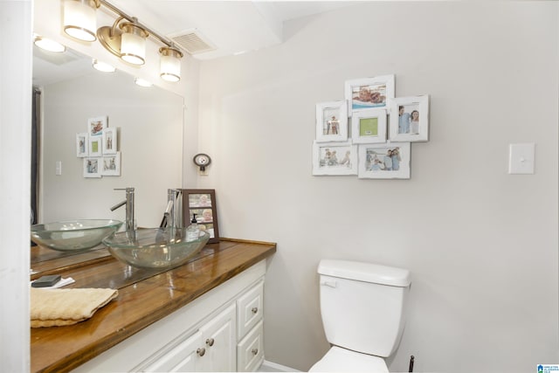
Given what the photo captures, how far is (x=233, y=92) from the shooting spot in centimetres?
181

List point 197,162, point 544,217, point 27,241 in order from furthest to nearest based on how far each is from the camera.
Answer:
point 197,162
point 544,217
point 27,241

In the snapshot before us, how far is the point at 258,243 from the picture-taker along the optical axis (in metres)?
1.71

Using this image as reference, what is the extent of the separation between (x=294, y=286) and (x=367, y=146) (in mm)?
955

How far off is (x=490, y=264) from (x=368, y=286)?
59 cm

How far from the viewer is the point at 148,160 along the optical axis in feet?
5.06

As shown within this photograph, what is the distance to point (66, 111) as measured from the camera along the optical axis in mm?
1121

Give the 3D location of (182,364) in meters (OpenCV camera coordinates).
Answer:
(-0.37, 0.67, 0.98)

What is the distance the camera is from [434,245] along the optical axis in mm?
1338

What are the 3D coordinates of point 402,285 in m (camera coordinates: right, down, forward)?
(0.58, 0.47, 1.23)

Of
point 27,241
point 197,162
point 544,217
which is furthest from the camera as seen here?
point 197,162

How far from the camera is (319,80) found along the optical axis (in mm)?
1573

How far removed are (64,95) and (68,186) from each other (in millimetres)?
389

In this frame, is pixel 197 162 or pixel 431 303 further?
pixel 197 162

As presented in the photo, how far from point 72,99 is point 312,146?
3.95 ft

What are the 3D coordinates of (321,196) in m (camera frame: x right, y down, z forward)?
(0.26, 0.06, 1.56)

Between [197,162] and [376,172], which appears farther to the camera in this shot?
[197,162]

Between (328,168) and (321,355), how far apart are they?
1.12m

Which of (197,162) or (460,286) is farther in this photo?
(197,162)

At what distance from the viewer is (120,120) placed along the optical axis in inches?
54.0

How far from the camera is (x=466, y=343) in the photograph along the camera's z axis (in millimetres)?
1282

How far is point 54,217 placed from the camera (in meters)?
1.10

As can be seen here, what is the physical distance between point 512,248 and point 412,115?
78 cm
